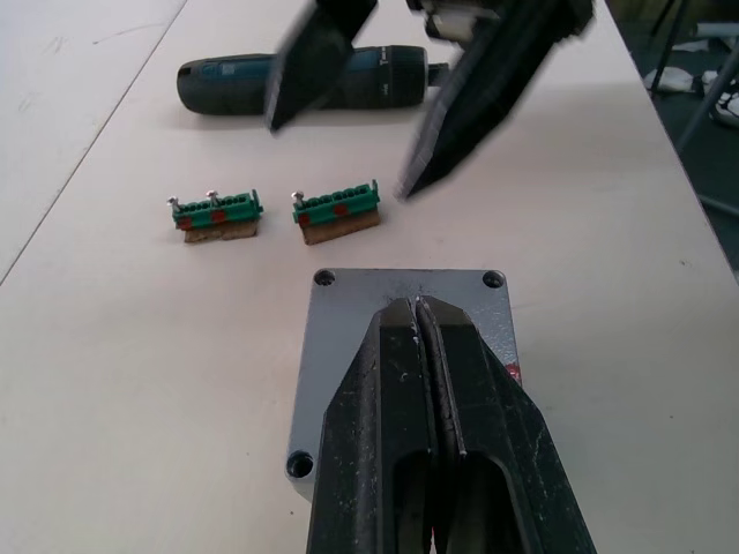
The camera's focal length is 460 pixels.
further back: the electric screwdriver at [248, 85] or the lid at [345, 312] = electric screwdriver
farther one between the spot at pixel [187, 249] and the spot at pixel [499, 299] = spot at pixel [187, 249]
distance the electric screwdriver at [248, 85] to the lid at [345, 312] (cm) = 20.6
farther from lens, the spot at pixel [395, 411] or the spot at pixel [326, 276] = spot at pixel [326, 276]
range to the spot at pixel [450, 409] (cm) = 6.3
